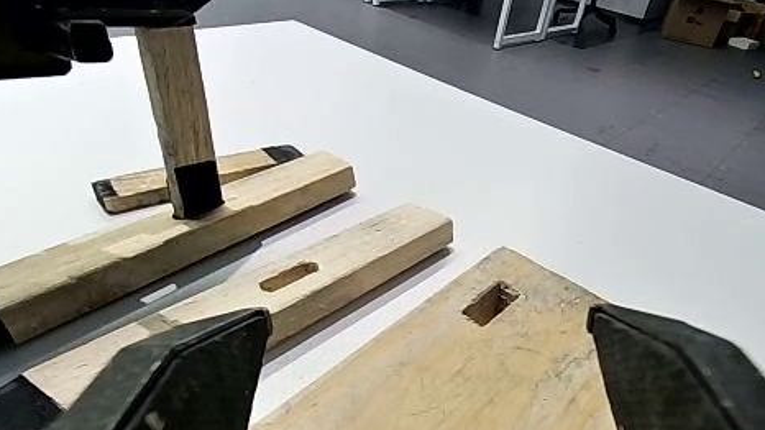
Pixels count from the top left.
I'm curious how long the short crossbar @ [174, 87] is. (in m) Reply in plain English.
Answer: It's 0.091 metres long.
How far from the camera would you say the short crossbar @ [174, 87] is? (in m) Reply in plain English.
Answer: 0.242 metres, roughly.
